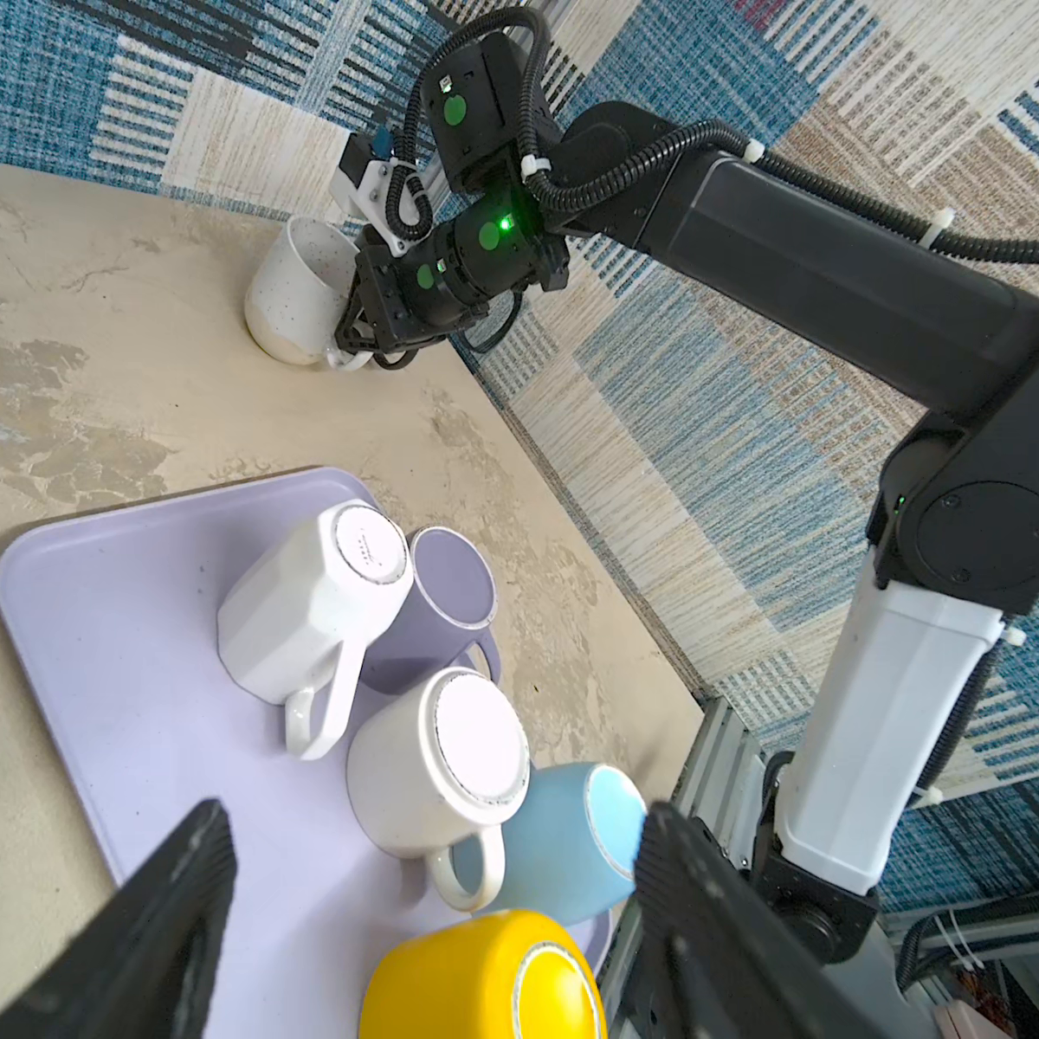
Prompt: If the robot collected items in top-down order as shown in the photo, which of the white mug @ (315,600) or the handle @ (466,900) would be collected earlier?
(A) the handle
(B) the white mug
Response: (B)

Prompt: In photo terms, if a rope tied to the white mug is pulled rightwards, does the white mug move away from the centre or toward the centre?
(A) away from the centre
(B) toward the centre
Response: (B)

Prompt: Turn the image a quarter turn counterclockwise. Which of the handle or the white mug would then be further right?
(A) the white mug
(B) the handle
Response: (B)

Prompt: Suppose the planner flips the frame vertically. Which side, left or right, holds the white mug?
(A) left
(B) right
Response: (A)

